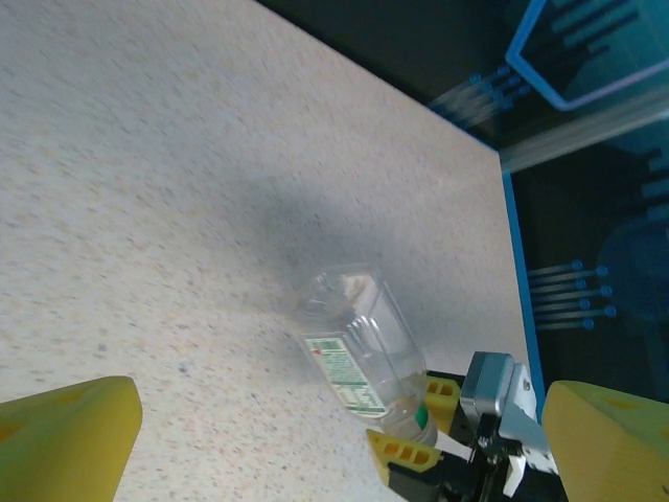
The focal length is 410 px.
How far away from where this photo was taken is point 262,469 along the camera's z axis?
0.361 meters

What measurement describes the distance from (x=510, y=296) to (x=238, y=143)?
57.1 cm

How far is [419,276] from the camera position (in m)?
0.578

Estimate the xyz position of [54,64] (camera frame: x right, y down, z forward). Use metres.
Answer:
(-0.222, -0.148, 0.320)

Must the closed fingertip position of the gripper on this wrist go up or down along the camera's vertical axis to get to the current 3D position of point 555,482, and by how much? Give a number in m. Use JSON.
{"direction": "down", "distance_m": 0.113}

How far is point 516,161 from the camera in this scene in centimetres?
86.2

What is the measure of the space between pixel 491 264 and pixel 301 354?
451 millimetres

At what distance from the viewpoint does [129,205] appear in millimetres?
335

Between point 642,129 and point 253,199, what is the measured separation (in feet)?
2.355

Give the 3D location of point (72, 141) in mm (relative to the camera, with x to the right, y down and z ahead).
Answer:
(-206, -85, 316)

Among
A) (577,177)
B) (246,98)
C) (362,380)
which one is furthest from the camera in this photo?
(577,177)

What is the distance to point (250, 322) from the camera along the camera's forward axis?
386 millimetres

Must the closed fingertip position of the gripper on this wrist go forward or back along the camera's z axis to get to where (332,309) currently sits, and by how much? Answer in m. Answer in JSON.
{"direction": "forward", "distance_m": 0.168}

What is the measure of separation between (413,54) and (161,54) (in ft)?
1.194

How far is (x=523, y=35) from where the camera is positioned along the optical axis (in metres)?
0.563

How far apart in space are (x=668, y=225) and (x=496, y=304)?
31.0cm

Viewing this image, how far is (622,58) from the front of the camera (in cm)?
61.4

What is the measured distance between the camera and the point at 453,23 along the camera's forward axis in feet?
1.770

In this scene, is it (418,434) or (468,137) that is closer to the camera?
(418,434)

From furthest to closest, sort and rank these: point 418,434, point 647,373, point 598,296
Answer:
1. point 598,296
2. point 647,373
3. point 418,434

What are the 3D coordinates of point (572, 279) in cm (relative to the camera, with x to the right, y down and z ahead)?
(45.4, 5.6, 77.0)

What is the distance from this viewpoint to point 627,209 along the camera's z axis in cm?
71.9

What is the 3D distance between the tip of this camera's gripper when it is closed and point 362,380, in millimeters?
170

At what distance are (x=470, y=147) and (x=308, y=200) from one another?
1.461 feet

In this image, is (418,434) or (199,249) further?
(199,249)

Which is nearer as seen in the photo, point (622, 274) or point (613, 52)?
point (613, 52)

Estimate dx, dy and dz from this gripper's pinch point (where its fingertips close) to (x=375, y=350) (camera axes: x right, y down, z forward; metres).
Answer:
(0.025, 0.030, 0.166)
